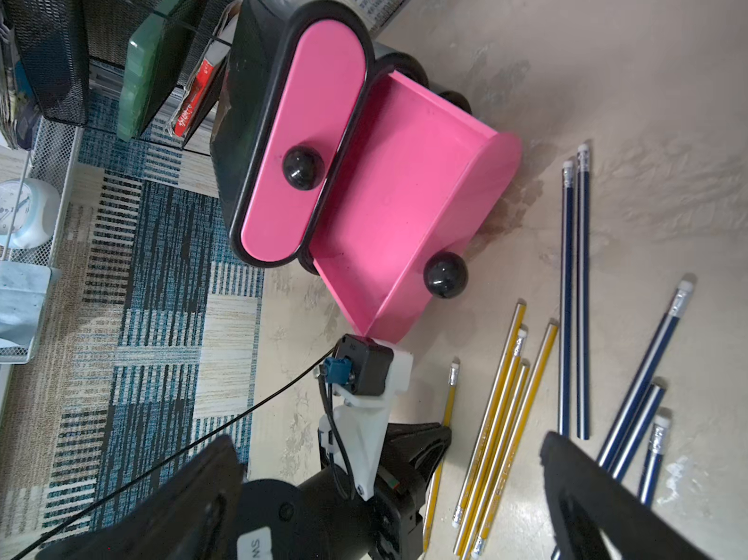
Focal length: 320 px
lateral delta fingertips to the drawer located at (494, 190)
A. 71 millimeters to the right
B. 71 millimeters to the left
A. 71 millimeters to the right
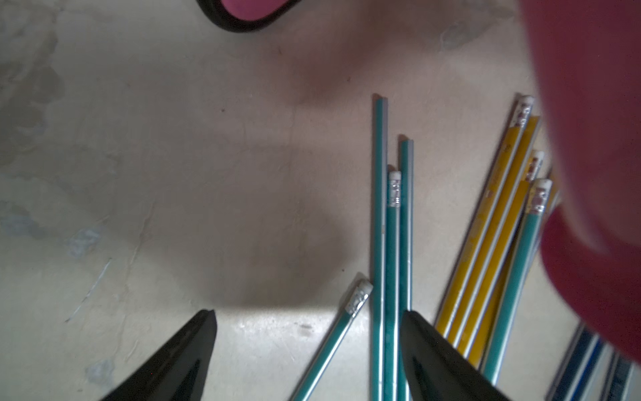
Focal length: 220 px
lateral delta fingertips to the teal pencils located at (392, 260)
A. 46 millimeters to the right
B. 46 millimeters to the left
A. 46 millimeters to the right
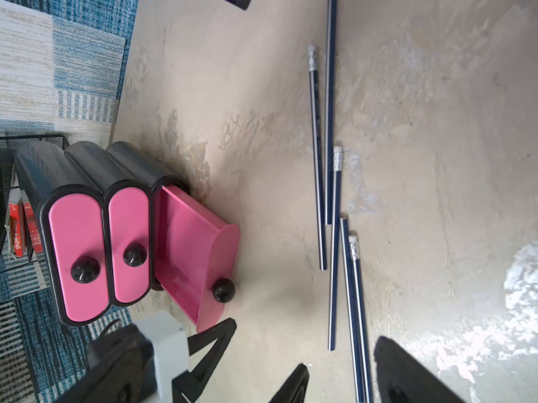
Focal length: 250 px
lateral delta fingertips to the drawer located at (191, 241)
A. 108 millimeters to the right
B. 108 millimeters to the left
B. 108 millimeters to the left
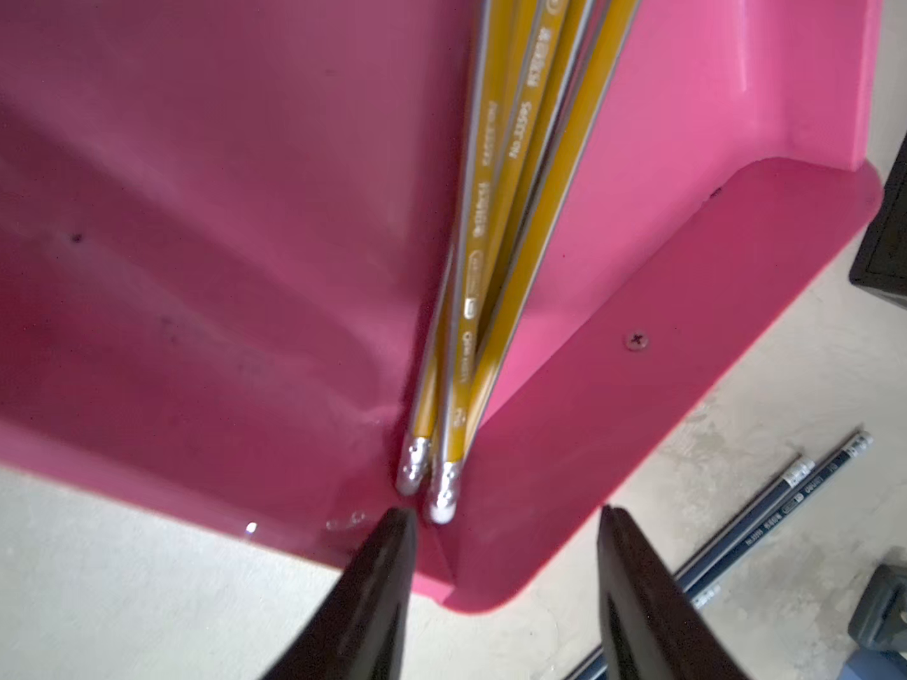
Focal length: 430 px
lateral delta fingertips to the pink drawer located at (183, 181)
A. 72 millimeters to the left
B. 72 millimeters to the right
A. 72 millimeters to the left
